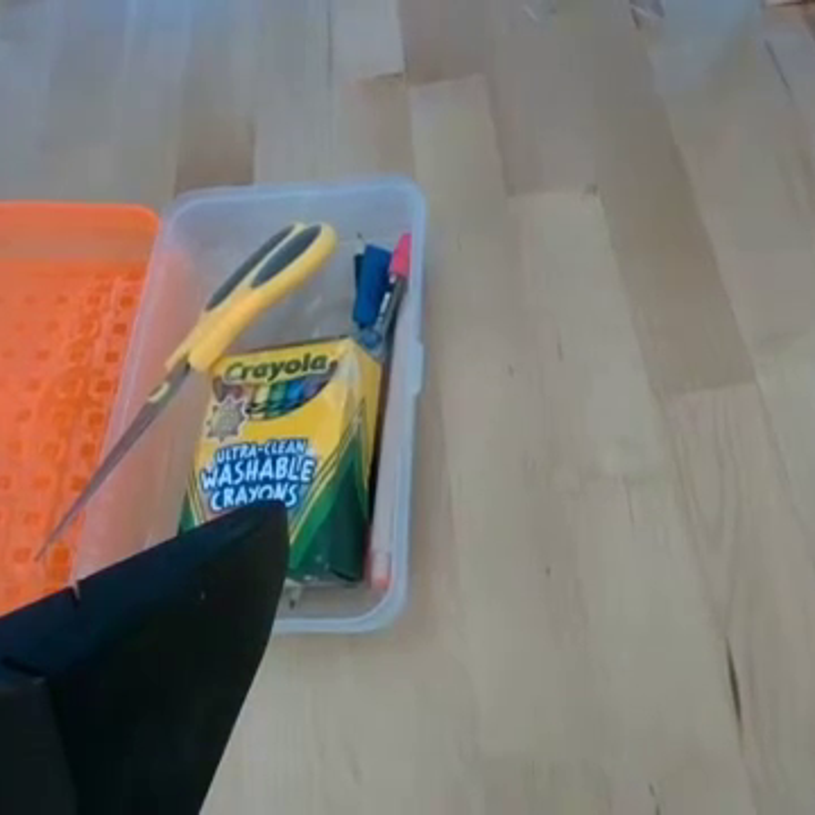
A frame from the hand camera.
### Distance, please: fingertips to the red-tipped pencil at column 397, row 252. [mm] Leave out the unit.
271

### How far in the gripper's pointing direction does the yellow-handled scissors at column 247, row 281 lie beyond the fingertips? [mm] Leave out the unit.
251

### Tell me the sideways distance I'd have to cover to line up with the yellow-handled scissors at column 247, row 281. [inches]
left 5.0

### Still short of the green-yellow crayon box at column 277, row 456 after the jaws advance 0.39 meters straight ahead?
No

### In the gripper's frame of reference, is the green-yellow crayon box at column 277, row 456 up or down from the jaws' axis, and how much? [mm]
down 59

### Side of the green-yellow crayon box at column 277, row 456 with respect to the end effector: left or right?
left

